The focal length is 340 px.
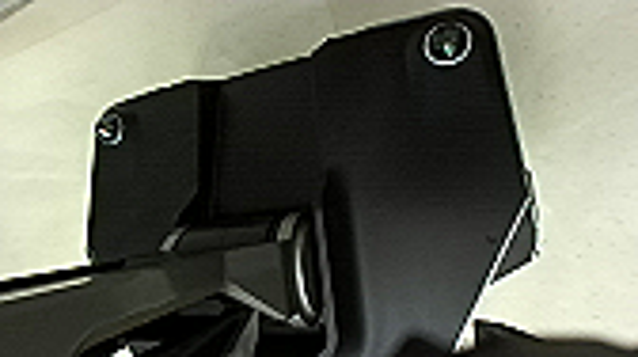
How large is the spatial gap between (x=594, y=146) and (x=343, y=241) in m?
0.501

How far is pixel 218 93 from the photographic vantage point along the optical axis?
1.867 ft

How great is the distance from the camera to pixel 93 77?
98.1cm

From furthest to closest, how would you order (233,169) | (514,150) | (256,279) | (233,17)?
1. (233,17)
2. (233,169)
3. (514,150)
4. (256,279)

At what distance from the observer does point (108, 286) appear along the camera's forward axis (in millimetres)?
202

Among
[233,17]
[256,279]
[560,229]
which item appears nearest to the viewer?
[256,279]

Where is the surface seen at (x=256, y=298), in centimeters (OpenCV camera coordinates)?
(-5.6, 10.9, 31.0)

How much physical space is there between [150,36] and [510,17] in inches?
34.02

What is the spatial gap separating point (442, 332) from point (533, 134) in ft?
1.425

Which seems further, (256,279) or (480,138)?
(480,138)

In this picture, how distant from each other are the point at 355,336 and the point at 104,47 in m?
1.034

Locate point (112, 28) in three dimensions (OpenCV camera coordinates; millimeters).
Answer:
(-582, -424, 969)

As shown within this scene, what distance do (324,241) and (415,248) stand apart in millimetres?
104

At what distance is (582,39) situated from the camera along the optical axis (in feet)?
1.993

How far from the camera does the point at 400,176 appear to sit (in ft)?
1.326

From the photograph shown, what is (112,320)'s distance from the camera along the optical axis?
19.4 cm

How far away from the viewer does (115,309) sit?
19.8cm

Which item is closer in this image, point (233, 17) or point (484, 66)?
point (484, 66)

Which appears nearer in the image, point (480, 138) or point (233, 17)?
point (480, 138)

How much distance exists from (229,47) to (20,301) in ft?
2.546

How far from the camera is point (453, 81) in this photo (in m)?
0.402

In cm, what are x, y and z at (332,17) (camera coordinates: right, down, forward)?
(3.1, -36.0, 76.6)

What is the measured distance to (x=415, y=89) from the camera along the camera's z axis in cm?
41.4
